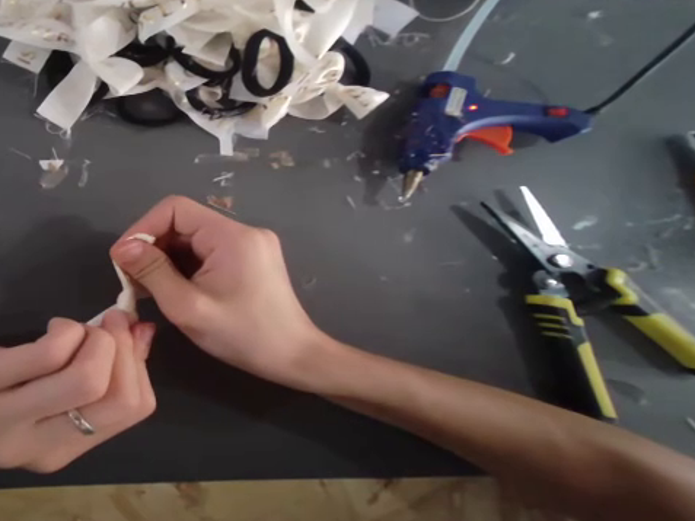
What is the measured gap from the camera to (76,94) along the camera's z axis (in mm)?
243

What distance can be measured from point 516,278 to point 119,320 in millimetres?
279

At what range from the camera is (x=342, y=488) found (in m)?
0.325

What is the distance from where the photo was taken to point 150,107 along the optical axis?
27.7 cm

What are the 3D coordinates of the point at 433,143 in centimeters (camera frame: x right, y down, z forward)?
(5.2, -10.1, 35.0)

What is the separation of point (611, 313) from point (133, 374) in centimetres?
34.2

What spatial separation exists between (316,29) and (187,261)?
199mm

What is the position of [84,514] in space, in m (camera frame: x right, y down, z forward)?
(-0.138, 0.193, 0.247)

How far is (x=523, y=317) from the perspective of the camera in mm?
399

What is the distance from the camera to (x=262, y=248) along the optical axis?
0.233 meters

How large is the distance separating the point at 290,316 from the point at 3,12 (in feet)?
0.946

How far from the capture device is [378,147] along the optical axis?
14.10 inches

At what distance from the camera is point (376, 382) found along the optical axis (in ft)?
0.865

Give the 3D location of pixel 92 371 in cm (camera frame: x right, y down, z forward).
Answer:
(-9.0, 5.9, 16.2)

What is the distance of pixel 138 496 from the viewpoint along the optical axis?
0.263 meters

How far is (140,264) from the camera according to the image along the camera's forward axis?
0.213 meters
